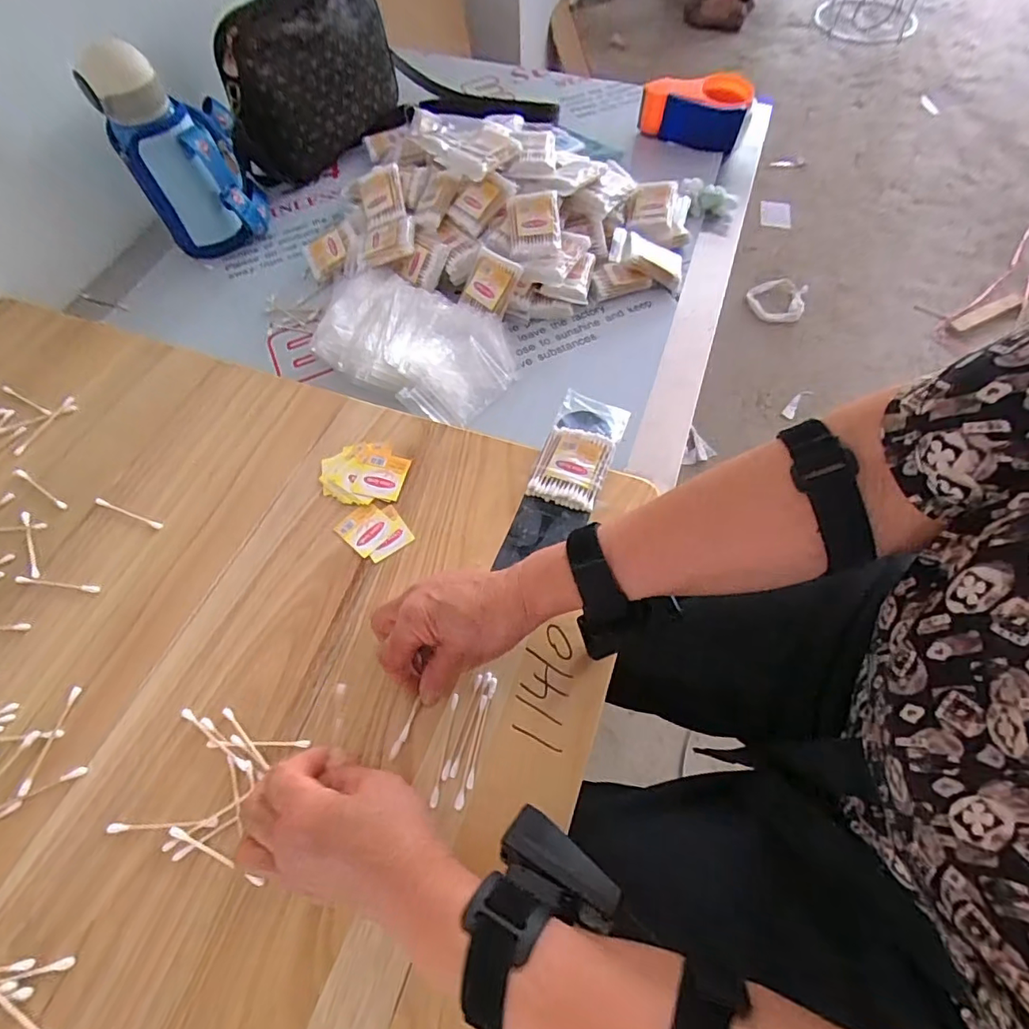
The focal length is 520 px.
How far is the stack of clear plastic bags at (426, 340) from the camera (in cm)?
58.8
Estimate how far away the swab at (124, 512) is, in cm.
45.7
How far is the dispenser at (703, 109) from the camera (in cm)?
77.5
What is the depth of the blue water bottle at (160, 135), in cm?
63.2
